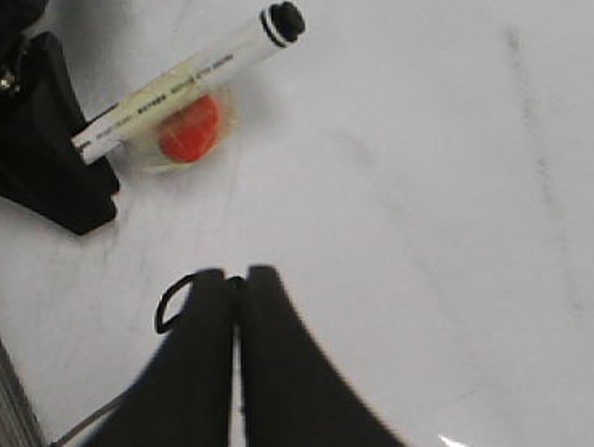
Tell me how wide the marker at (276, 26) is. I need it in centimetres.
1.5 centimetres
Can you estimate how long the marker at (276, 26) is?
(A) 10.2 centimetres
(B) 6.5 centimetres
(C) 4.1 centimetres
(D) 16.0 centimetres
(A)
